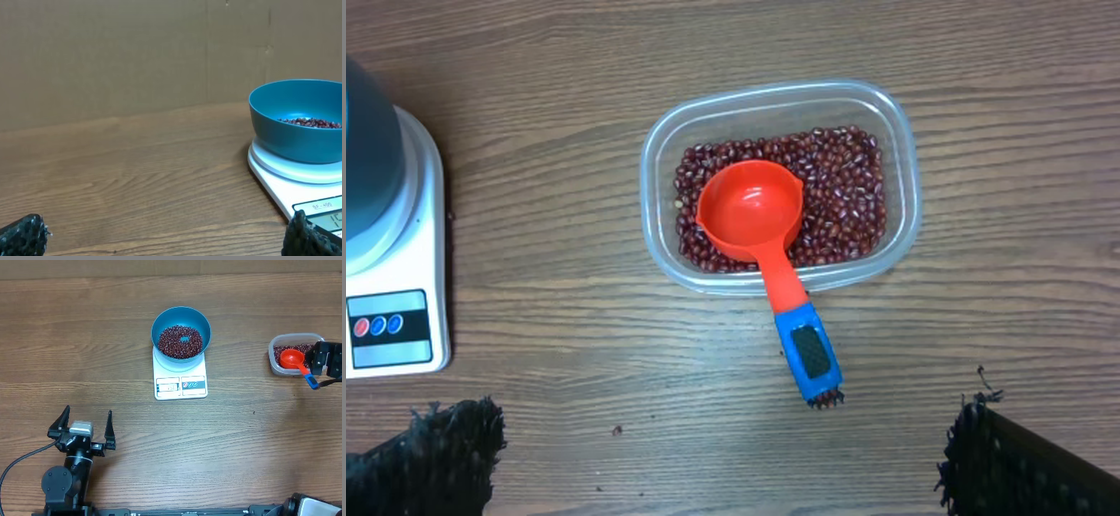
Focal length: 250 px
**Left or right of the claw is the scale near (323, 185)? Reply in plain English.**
Right.

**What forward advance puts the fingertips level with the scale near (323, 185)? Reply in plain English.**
Estimated 18.2 centimetres.

